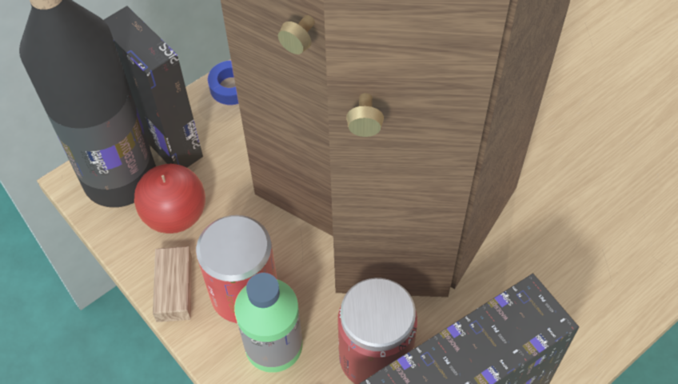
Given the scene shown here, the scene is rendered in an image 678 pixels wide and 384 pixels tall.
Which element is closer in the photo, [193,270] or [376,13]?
[376,13]

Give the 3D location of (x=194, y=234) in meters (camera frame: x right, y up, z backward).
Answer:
(-0.163, -0.048, -1.017)

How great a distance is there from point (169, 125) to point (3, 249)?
1.196 meters

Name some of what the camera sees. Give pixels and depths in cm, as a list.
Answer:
- bottle [269,323]: 84.3 cm
- box [156,89]: 92.8 cm

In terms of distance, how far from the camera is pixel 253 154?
0.963 m

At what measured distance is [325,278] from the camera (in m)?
0.985

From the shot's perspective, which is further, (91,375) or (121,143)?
(91,375)

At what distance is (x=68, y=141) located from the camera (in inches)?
36.71

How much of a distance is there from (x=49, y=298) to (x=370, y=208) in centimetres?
132.8

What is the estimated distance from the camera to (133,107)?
95.1 centimetres

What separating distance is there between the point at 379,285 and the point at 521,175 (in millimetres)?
287

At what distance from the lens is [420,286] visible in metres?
0.950

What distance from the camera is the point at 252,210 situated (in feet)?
3.389

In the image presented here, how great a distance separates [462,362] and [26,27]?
1.632ft

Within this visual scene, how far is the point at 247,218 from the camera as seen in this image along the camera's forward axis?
2.951 feet

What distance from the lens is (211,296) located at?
3.044 ft

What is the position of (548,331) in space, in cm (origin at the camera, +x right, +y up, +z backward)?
(18.2, -12.1, -78.1)

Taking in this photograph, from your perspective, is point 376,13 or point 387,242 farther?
point 387,242
